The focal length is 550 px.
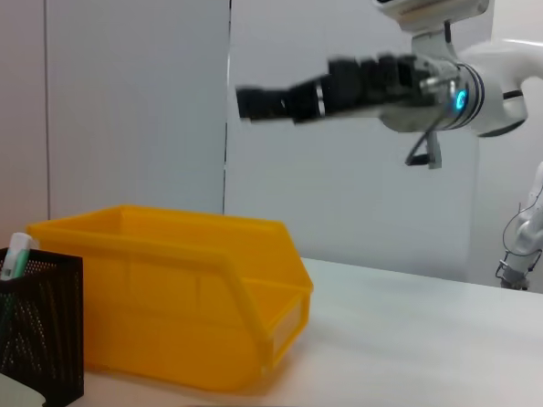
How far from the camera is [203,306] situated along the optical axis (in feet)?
1.406

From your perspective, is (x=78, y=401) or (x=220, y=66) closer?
(x=78, y=401)

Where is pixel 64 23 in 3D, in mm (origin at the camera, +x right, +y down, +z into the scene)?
(-215, -188, 581)

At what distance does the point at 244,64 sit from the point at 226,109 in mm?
79

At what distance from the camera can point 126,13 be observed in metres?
0.672

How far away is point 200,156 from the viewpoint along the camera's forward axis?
86.2 cm

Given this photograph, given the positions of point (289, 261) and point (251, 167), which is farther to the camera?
point (251, 167)

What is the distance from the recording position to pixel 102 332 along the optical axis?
465mm

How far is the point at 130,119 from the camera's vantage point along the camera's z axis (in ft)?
2.279

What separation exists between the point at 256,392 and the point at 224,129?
554 millimetres

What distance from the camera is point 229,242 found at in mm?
549

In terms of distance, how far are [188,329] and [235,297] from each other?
5.3 cm

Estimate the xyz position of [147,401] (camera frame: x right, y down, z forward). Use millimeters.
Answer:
(-96, 153, 428)

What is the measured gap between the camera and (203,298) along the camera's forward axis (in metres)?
0.427

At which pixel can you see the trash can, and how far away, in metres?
[176,297], 0.435 metres

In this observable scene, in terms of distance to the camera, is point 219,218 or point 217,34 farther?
point 217,34

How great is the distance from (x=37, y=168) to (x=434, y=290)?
1.688ft

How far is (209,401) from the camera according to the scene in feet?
1.415
